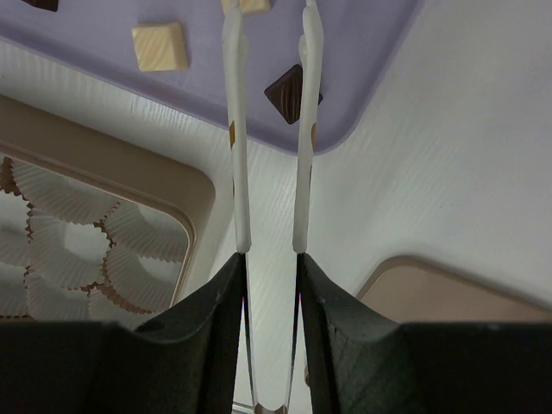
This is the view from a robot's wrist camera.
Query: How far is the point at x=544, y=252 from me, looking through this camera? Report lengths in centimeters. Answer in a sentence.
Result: The point at x=544, y=252 has a depth from the camera of 26.3cm.
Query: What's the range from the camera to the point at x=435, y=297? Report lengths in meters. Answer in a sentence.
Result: Seen from the camera, the point at x=435, y=297 lies at a depth of 0.285m.
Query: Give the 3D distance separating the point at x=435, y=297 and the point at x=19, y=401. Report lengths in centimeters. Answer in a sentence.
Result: The distance of the point at x=435, y=297 from the point at x=19, y=401 is about 30.7cm.
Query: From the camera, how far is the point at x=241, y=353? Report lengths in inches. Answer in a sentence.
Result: The range from the camera to the point at x=241, y=353 is 13.9in.
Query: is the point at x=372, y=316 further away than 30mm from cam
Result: yes
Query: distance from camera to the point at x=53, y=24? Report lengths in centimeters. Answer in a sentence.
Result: Relative to the camera, the point at x=53, y=24 sits at a depth of 20.1cm.
